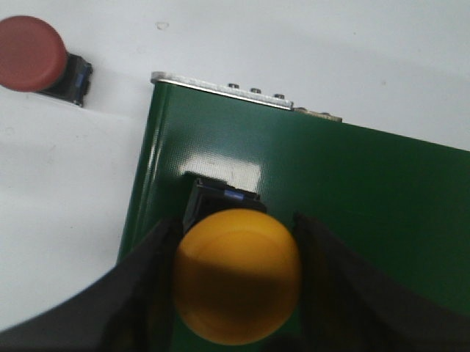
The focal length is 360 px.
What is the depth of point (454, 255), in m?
0.236
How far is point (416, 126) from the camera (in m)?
0.308
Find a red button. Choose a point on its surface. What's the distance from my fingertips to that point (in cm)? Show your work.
Where the fingertips would meet: pixel (234, 263), depth ≈ 11.6 cm
Red button: pixel (33, 53), depth ≈ 18.1 cm
Ahead = object depth - fingertip depth = 18.1 - 11.6 = 6.5 cm
Right of the fingertips ≈ -10.0 cm
Down from the fingertips ≈ -8.7 cm
Straight-line distance = sqrt(ahead^2 + right^2 + down^2) = sqrt(6.5^2 + (-10.0)^2 + (-8.7)^2) = 14.8 cm
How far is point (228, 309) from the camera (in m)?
0.101
